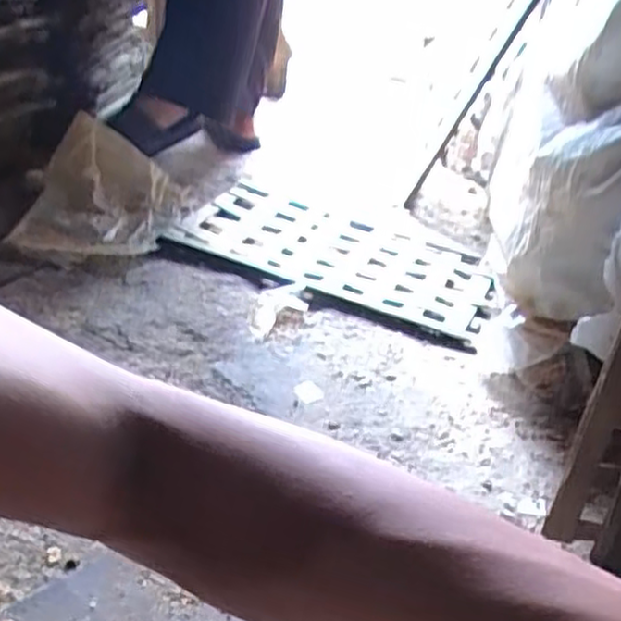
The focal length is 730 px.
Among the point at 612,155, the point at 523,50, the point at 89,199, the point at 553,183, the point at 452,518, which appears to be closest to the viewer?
the point at 452,518

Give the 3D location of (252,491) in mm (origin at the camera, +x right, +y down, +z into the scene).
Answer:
(-19, 60, 240)

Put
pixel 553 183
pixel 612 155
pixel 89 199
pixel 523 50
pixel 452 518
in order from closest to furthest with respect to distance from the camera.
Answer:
pixel 452 518, pixel 612 155, pixel 553 183, pixel 89 199, pixel 523 50

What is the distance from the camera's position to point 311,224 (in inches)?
54.11

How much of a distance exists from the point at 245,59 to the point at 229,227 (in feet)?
3.142

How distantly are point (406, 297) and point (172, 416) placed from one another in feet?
3.198

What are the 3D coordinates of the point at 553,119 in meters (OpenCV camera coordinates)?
(0.307, -0.239, 0.923)

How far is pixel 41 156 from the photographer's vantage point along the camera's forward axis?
146.6 centimetres

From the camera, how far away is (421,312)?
3.826 feet

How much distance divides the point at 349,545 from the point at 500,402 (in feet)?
2.599

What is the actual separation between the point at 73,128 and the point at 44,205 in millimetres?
147

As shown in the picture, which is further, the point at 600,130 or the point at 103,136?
the point at 103,136

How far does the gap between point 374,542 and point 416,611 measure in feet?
0.080

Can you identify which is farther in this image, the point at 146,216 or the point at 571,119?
the point at 146,216

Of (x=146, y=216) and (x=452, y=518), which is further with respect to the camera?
(x=146, y=216)

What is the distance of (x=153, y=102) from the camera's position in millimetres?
1624

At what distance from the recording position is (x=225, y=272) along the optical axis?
117.2 cm

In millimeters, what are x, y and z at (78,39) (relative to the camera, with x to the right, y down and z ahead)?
(-444, -517, 1452)

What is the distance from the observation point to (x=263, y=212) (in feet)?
4.700

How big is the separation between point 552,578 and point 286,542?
0.279ft

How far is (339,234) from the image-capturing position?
4.507 ft

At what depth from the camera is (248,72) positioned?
212.8cm

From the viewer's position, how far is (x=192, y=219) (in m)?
1.337
